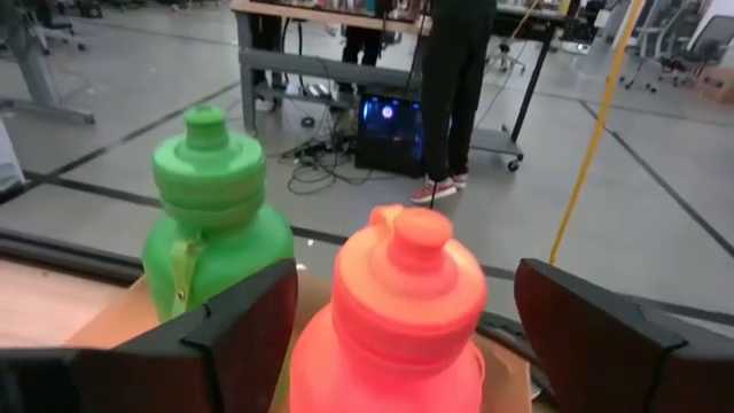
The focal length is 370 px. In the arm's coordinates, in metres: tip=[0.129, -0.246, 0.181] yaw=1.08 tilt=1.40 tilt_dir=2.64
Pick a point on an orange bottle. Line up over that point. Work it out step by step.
Orange bottle: at (408, 316)
Where the gripper would land: (397, 303)
Gap right in the picture ≈ 0.004 m
Gap up in the picture ≈ -0.003 m
Picture right, in the arm's axes = (cos(yaw), sin(yaw)) = (cos(1.08), sin(1.08)) = (0.471, 0.882)
Picture up, in the arm's axes = (-sin(yaw), cos(yaw)) = (-0.882, 0.471)
Move = gap right · picture right + gap up · picture up = 0.004 · (0.471, 0.882) + (-0.003) · (-0.882, 0.471) = (0.005, 0.002) m
Goal = tip + move = (0.129, -0.246) + (0.005, 0.002) = (0.134, -0.244) m
Length of the move = √(0.005² + 0.002²) = 0.005 m
Lined up to begin with (within 0.02 m)? 0.005 < 0.02, so yes
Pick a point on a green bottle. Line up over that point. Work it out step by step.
Green bottle: at (212, 224)
Where the gripper would land: (397, 303)
Gap right in the picture ≈ -0.080 m
Gap up in the picture ≈ 0.056 m
Picture right, in the arm's axes = (cos(yaw), sin(yaw)) = (cos(1.08), sin(1.08)) = (0.471, 0.882)
Picture up, in the arm's axes = (-sin(yaw), cos(yaw)) = (-0.882, 0.471)
Move = gap right · picture right + gap up · picture up = -0.080 · (0.471, 0.882) + 0.056 · (-0.882, 0.471) = (-0.087, -0.044) m
Goal = tip + move = (0.129, -0.246) + (-0.087, -0.044) = (0.042, -0.290) m
Length of the move = √((-0.087)² + (-0.044)²) = 0.097 m
Lined up to begin with (within 0.02 m)? 0.097 ≥ 0.02, so no
